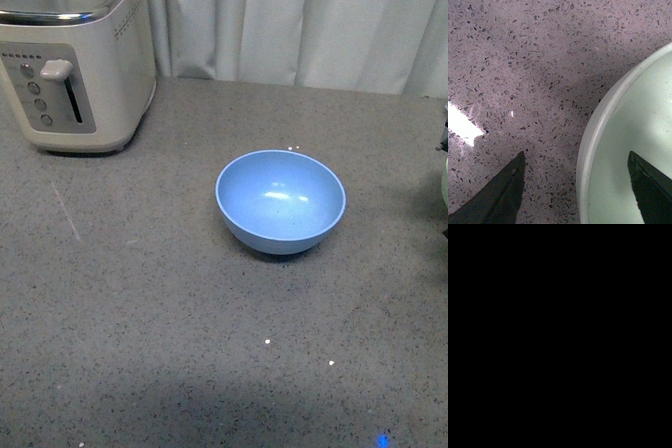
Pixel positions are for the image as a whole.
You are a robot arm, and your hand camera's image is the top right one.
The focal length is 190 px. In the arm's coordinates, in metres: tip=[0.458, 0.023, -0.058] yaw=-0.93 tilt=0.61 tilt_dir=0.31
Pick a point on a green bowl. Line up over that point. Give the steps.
Green bowl: at (655, 121)
Spot straight below the gripper: (562, 150)
Offset right in the image ≈ 0.066 m
Offset up in the image ≈ 0.020 m
Image right, in the arm's axes = (cos(yaw), sin(yaw)) = (cos(-0.93), sin(-0.93)) = (0.598, -0.802)
Image up, in the arm's axes = (-sin(yaw), cos(yaw)) = (0.802, 0.598)
Move = offset right × image right + offset up × image up = 0.066 × (0.598, -0.802) + 0.020 × (0.802, 0.598) = (0.056, -0.041) m
Target = tip + move = (0.458, 0.023) + (0.056, -0.041) = (0.514, -0.018) m
Length of the move = √(0.056² + (-0.041)²) = 0.069 m
Lined up to begin with (within 0.02 m)? 0.069 ≥ 0.02, so no
